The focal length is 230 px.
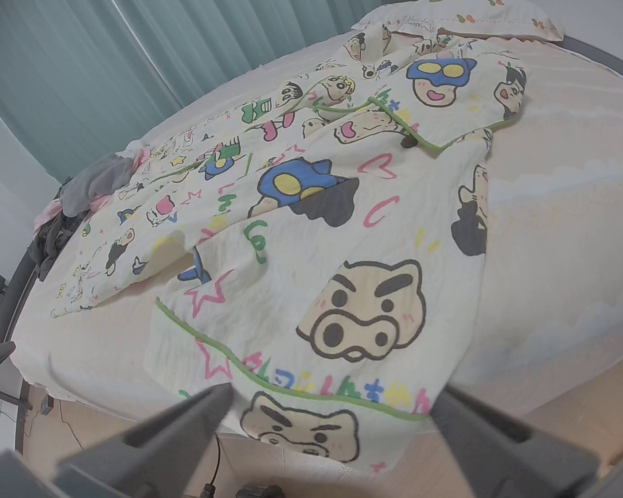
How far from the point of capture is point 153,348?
4.12 inches

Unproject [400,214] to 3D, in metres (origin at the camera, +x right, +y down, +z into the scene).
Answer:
(0.041, -0.017, 0.102)

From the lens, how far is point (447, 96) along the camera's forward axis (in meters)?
0.122

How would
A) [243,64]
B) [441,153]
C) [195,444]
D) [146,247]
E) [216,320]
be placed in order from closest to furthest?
[195,444]
[216,320]
[441,153]
[146,247]
[243,64]

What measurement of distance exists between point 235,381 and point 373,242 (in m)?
0.082

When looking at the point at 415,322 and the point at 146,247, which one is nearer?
the point at 415,322

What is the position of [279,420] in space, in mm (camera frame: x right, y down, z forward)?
(-13, 67, 75)

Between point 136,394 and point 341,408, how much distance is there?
0.132 metres

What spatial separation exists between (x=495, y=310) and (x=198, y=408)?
0.117m

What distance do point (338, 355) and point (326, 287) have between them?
27mm

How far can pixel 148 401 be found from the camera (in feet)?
0.336

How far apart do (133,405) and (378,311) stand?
16.2 cm

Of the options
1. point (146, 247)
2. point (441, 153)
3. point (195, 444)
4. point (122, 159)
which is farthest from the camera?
point (122, 159)

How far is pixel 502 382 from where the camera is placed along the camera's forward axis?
6.3 cm

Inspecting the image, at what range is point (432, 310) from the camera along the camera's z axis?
0.080 m

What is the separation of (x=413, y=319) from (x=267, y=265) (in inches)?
2.59

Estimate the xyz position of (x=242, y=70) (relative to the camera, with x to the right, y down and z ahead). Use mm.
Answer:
(-451, -1166, 1261)

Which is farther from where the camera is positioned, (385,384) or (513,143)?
(513,143)

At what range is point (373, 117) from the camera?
13.5 cm

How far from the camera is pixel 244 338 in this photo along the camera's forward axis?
3.60 inches

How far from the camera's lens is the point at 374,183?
0.119 metres

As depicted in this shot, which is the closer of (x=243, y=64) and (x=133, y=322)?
(x=133, y=322)

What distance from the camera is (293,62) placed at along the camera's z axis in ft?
2.061
